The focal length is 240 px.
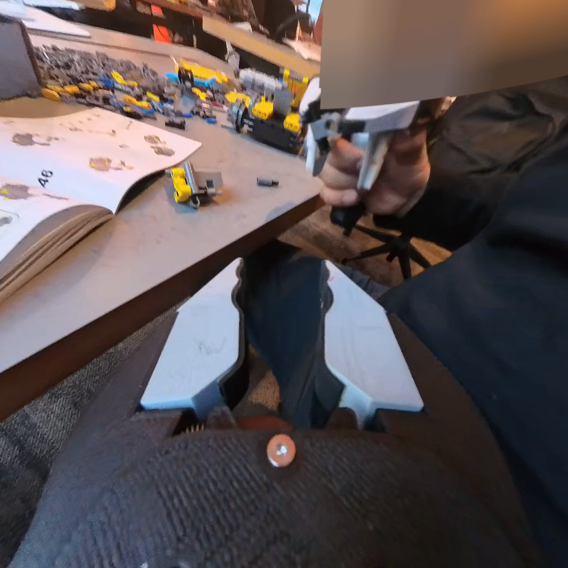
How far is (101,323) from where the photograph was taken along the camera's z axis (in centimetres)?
12.6

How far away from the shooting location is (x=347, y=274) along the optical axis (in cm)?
29.5

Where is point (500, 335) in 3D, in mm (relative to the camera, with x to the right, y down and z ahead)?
(114, 27, 125)

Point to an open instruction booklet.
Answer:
[77, 159]

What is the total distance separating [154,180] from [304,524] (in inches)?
10.09

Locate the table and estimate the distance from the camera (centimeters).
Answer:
[190,243], 17.9 centimeters

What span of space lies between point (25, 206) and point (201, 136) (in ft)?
0.823

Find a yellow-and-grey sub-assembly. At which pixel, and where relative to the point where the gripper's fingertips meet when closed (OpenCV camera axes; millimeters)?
(193, 184), offset (-72, -65, 40)

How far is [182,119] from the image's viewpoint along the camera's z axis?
0.342m

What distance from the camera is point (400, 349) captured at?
0.077m

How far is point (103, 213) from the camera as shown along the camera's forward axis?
16.1 cm

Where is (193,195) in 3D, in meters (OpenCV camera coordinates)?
(-0.076, -0.074, 0.199)

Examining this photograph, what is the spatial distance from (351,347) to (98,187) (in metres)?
0.209

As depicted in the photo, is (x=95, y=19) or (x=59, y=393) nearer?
(x=59, y=393)

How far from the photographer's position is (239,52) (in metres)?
0.769

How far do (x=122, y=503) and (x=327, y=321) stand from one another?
0.226ft

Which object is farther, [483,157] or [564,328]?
[483,157]

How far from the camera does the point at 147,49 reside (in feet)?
1.926

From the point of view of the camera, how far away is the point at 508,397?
11.4cm

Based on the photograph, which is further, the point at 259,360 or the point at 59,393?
the point at 259,360
